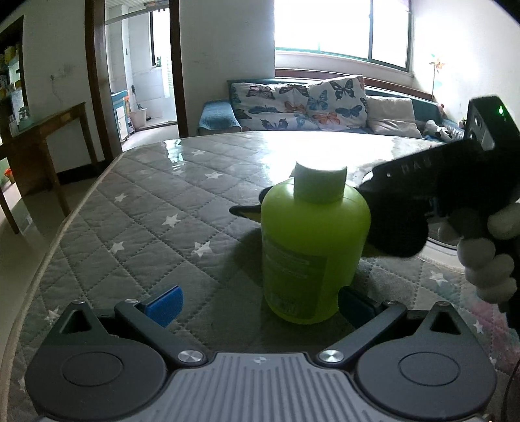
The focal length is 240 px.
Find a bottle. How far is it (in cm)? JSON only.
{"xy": [315, 220], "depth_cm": 11.3}
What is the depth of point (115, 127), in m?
1.796
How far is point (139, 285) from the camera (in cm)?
19.5
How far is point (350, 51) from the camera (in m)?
2.070
